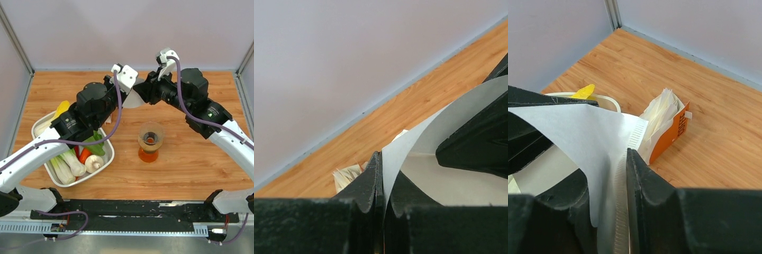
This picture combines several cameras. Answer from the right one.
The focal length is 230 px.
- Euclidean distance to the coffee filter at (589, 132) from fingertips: 19 millimeters.
